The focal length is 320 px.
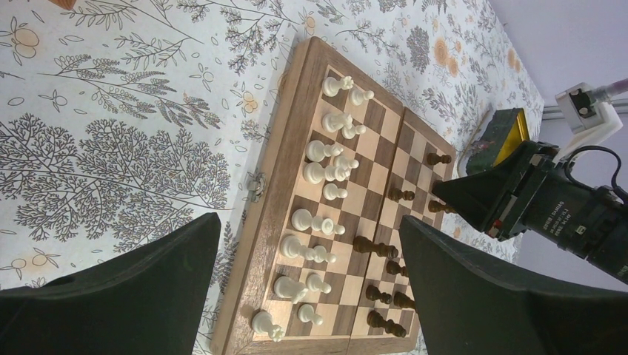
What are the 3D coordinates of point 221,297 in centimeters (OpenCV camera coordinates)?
(-7.9, 9.7, 26.4)

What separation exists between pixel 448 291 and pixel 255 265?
188 millimetres

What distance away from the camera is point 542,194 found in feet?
0.944

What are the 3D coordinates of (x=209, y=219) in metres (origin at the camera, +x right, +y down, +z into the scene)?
(-0.045, 0.016, 0.137)

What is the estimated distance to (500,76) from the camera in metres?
0.625

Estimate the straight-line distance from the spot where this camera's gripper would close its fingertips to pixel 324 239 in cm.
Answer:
16.0

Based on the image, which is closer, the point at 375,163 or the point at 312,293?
the point at 312,293

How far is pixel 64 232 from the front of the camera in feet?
0.642

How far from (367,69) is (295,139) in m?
0.152

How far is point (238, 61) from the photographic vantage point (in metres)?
0.265

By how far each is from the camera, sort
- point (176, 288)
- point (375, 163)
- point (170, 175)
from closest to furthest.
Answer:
point (176, 288) < point (170, 175) < point (375, 163)

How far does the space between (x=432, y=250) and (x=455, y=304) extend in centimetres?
2.1

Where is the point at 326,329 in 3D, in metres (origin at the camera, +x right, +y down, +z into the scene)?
(0.010, 0.146, 0.311)

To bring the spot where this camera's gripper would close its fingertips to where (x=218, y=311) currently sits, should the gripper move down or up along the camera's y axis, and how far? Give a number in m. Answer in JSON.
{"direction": "down", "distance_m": 0.090}

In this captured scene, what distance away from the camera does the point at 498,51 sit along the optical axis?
0.612 metres

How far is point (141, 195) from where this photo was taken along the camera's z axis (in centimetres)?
22.3

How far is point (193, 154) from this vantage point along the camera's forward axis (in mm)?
245

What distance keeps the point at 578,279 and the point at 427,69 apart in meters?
0.630

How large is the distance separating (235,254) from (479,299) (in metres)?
0.222

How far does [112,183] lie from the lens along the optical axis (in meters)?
0.211

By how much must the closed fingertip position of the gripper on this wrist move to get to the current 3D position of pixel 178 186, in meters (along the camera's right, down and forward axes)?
(-0.101, -0.014, 0.090)

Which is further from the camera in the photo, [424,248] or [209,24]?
[209,24]

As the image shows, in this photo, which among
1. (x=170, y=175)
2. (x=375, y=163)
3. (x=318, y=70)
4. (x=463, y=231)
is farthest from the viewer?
(x=463, y=231)

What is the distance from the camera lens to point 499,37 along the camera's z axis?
24.11 inches

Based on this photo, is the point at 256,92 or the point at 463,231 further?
the point at 463,231

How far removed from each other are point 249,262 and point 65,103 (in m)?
0.164

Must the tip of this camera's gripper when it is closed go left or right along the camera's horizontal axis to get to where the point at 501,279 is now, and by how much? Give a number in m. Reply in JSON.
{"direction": "right", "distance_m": 0.046}
